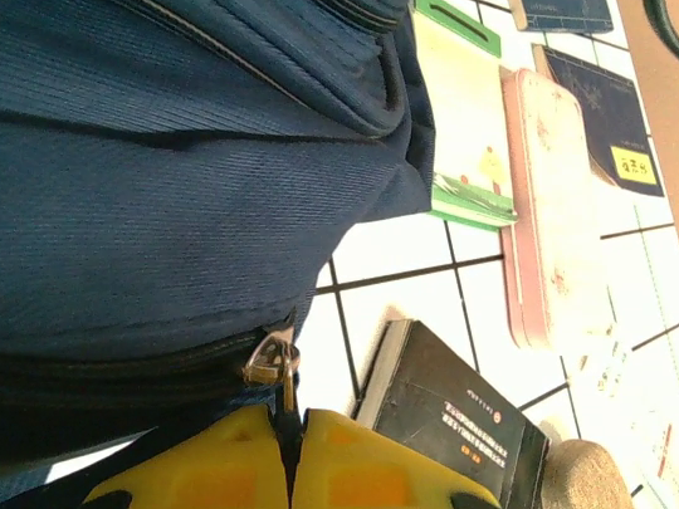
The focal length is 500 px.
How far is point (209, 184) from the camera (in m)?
0.092
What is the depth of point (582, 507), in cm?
29.2
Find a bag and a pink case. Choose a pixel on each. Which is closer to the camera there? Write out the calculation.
Bag: at (133, 148), depth ≈ 8.5 cm
Pink case: at (552, 260), depth ≈ 32.5 cm
Comparison: 8.5 < 32.5
Closer: bag
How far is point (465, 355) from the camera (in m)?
0.302
